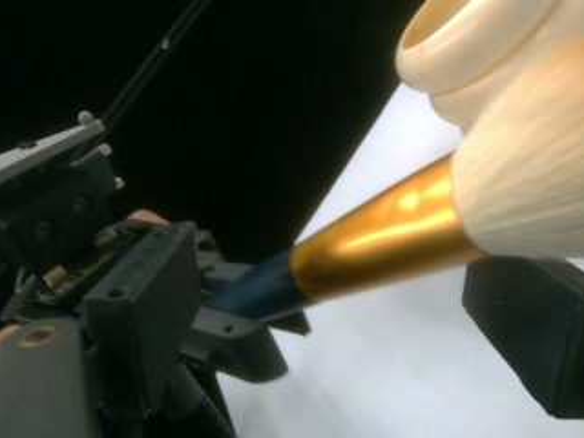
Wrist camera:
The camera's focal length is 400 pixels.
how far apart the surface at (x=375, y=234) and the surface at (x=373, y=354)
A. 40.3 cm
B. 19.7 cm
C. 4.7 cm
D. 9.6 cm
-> B
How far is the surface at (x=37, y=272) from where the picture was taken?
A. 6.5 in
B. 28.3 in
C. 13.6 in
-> A
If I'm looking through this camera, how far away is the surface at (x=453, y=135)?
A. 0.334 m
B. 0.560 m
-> A
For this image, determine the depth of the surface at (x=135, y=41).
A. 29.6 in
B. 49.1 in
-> A
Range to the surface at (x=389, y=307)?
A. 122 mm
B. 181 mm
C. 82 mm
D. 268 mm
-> D
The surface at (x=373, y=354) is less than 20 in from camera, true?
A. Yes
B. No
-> A
